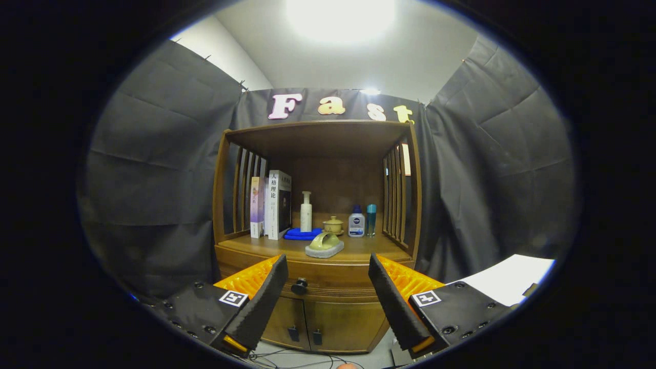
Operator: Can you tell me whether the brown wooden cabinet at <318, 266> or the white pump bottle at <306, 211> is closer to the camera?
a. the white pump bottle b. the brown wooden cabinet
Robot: b
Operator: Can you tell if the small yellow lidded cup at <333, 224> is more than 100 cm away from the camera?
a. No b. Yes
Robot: a
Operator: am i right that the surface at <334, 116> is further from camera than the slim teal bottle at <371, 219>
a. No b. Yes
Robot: b
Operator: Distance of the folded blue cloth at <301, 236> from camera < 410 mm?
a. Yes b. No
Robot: b
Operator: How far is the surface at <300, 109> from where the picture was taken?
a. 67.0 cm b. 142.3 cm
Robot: b
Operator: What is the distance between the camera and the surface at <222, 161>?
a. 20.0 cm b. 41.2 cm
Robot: b
